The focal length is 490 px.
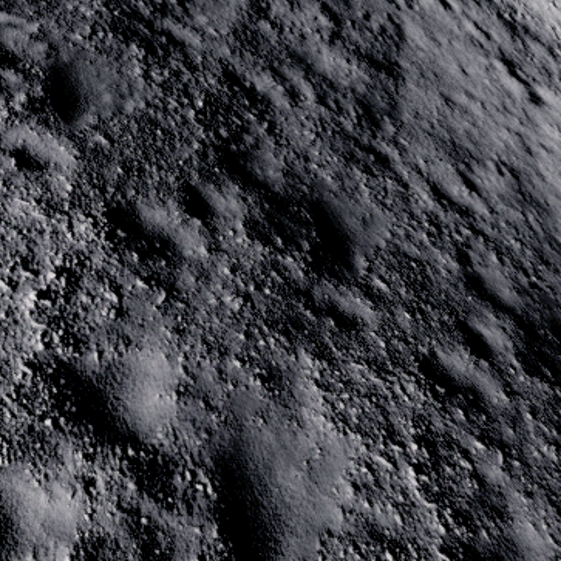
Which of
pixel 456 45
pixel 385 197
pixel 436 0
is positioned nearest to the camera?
pixel 385 197

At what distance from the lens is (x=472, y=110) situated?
476 inches

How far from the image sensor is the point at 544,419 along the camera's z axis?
621 cm

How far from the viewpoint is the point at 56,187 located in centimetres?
558

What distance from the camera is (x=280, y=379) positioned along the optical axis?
516 cm

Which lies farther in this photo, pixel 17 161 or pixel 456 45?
pixel 456 45

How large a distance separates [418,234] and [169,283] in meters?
4.37

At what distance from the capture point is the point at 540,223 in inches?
387

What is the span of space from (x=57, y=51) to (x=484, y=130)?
9.10m

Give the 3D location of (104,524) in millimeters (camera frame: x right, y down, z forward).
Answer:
(-1358, 1884, 3700)

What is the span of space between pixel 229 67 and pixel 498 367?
6550 mm

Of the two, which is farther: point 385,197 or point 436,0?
point 436,0

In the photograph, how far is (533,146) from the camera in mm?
12241

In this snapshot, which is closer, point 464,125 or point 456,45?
point 464,125

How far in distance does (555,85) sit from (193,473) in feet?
53.7

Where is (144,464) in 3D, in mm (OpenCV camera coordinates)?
(-1147, 1554, 4074)

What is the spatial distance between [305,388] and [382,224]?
350cm

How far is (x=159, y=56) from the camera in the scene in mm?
8159

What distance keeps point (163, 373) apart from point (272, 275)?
200 centimetres

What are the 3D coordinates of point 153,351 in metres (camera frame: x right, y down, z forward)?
(-1.24, 0.70, 4.75)

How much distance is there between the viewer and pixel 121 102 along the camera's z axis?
705cm

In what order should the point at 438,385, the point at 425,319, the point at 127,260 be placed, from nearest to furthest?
the point at 127,260
the point at 438,385
the point at 425,319

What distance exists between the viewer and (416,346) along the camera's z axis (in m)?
6.22
